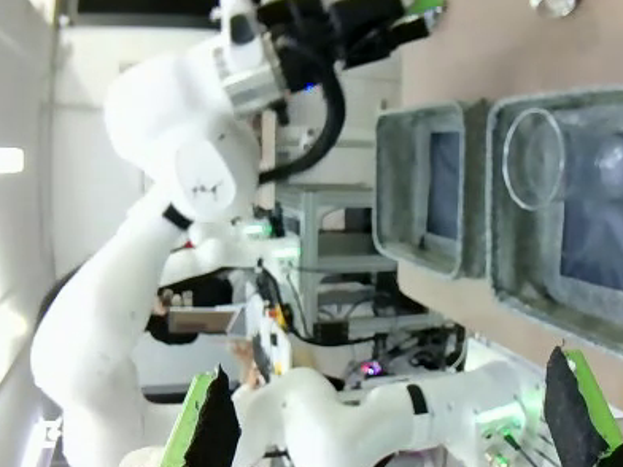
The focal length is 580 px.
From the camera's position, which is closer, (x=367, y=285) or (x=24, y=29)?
(x=367, y=285)

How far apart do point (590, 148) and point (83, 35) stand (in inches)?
241.02

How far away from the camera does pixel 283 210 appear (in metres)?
2.369

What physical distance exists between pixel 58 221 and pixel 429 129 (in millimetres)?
5653

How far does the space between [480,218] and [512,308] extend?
130mm

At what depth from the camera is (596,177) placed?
53.8cm

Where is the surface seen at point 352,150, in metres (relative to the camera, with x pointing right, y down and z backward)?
(0.217, -0.453, -3.155)

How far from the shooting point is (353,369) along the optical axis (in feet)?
8.176

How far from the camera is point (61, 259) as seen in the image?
5.828 meters

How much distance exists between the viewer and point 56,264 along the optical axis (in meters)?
5.803

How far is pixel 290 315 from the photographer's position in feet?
7.878

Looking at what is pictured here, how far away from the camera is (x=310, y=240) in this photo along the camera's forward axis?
7.194 ft

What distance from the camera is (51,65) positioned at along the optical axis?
5.490 meters

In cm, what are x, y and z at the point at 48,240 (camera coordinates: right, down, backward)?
(-264.7, 8.0, -547.8)

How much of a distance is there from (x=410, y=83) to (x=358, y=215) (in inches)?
70.84

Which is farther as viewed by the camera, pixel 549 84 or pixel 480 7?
pixel 480 7

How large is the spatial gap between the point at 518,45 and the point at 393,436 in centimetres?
58.7

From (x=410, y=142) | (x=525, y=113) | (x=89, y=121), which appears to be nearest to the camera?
(x=525, y=113)

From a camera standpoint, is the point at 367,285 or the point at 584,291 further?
the point at 367,285

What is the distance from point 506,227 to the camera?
608mm

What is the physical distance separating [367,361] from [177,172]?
210.3cm

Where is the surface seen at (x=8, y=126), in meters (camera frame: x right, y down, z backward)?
(-2.375, -0.813, -4.093)

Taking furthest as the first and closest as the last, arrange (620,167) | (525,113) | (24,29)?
(24,29) → (525,113) → (620,167)
